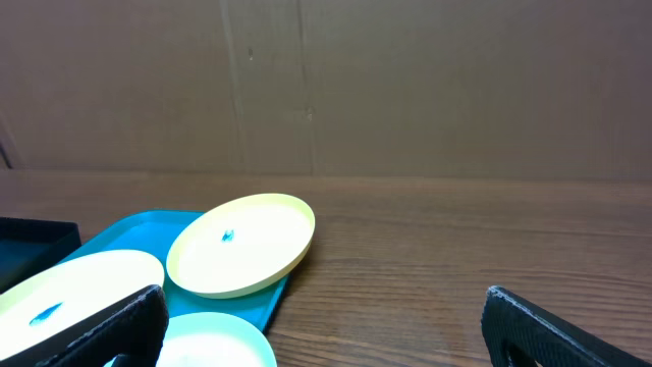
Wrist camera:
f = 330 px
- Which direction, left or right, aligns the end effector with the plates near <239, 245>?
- left
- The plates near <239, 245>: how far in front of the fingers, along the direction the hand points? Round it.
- 29cm
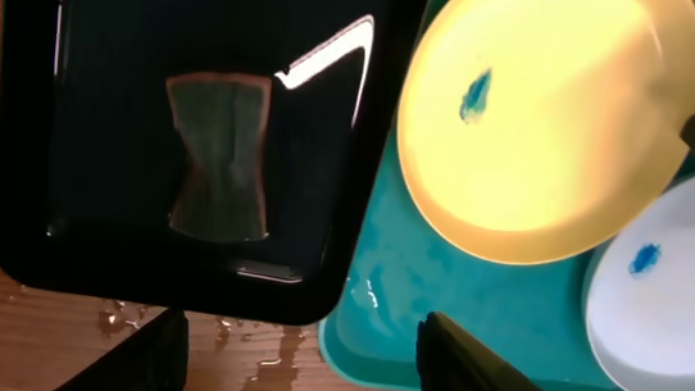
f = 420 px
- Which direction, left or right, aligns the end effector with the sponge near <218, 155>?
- left
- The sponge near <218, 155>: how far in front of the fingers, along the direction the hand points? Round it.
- 14cm
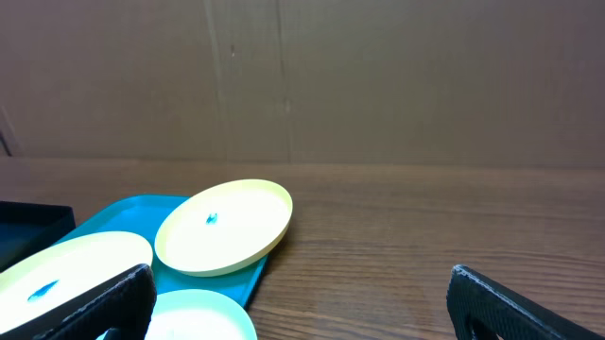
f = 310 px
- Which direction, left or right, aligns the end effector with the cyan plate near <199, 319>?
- left
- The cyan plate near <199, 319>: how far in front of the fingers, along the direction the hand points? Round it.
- 13cm
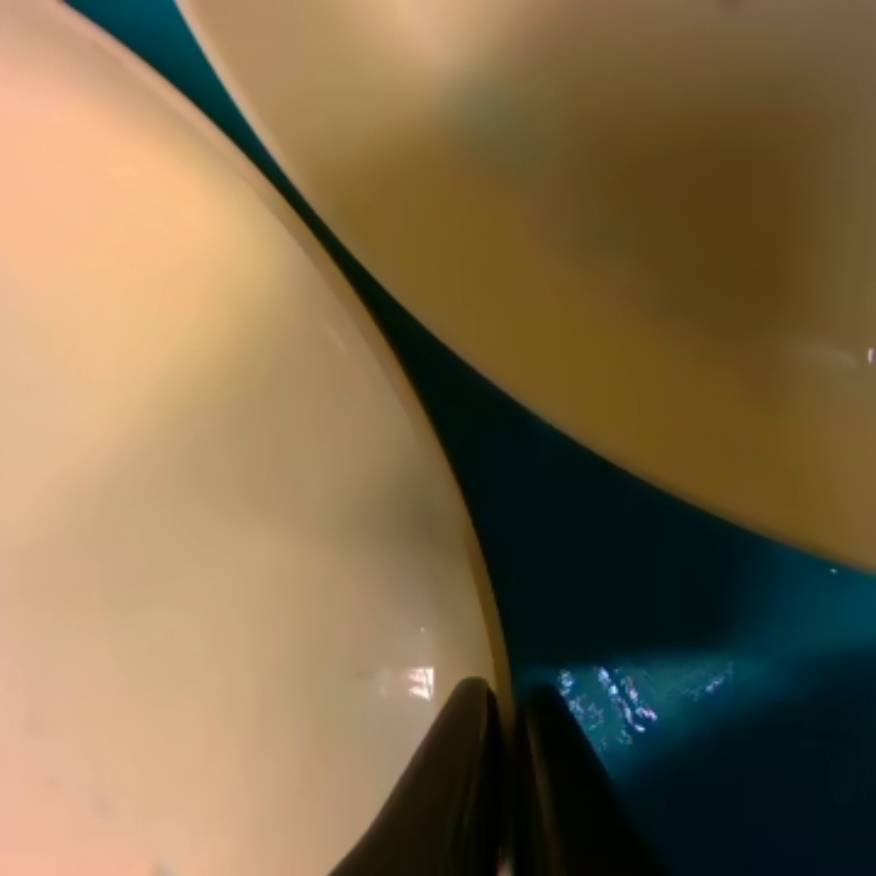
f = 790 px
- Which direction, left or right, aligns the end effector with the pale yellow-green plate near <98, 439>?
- left
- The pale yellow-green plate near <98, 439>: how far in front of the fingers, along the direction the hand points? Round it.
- 3cm
